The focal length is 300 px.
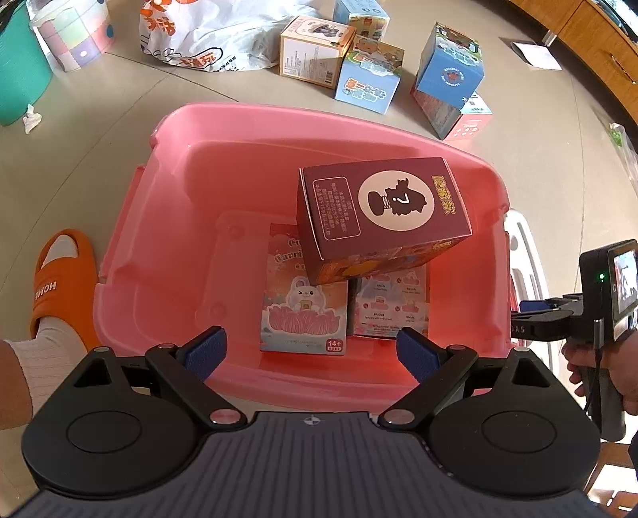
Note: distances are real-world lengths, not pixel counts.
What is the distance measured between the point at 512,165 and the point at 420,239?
0.39m

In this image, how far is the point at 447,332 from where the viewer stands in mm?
231

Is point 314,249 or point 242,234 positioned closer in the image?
point 314,249

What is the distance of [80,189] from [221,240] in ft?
0.83

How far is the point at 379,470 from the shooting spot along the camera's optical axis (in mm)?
44

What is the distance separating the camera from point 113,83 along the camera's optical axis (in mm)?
386

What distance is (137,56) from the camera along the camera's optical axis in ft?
1.34

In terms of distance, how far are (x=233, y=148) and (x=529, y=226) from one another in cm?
43.9

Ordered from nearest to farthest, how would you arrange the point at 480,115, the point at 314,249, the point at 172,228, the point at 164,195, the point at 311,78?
the point at 314,249
the point at 164,195
the point at 172,228
the point at 480,115
the point at 311,78

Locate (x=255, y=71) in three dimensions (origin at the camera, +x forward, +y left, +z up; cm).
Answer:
(40.5, 9.1, 30.6)

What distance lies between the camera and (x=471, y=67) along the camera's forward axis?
0.27 meters

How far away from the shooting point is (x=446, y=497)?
35 mm

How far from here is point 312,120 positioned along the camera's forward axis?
0.20 meters

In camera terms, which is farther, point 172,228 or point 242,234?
point 242,234

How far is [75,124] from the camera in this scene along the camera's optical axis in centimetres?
35.9

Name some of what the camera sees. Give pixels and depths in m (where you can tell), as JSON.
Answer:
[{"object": "maroon box", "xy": [379, 215], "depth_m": 0.175}, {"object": "white plastic bag", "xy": [207, 36], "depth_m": 0.329}, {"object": "teal tub", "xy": [15, 67]}, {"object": "pink bin", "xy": [167, 222], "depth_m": 0.212}]

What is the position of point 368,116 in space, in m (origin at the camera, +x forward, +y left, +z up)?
(0.396, -0.083, 0.213)

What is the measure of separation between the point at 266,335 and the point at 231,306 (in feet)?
0.27
